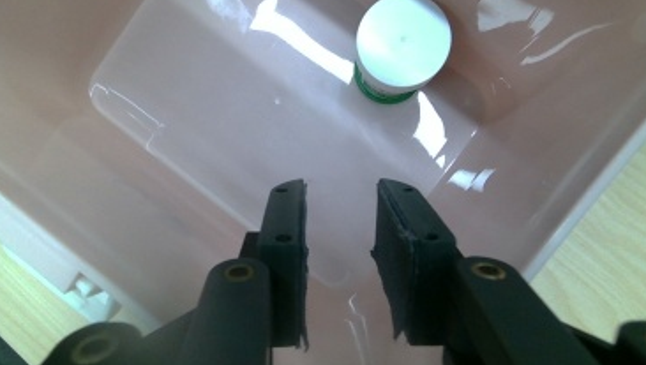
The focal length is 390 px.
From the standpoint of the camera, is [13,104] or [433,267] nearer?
[433,267]

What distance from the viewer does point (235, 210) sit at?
22.7cm

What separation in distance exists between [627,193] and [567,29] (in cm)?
12.9

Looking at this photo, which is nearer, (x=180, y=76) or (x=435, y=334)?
(x=435, y=334)

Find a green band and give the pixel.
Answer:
[380,96]

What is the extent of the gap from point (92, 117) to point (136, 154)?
3.5 cm

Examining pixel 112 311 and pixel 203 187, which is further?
pixel 203 187

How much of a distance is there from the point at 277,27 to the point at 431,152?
115mm

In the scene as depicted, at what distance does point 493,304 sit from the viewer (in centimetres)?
6.1

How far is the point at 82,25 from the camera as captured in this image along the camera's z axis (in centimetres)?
20.2

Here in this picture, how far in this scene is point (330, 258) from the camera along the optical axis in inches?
8.90

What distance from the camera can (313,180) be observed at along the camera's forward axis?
22.5cm

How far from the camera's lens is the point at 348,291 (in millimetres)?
226

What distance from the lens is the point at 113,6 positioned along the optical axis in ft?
0.698

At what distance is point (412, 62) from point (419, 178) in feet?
0.250

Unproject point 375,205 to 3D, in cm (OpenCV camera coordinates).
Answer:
(3.0, 1.3, 22.4)

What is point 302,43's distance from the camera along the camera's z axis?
0.734ft

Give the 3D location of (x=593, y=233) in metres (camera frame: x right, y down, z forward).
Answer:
(0.153, 0.029, 0.220)
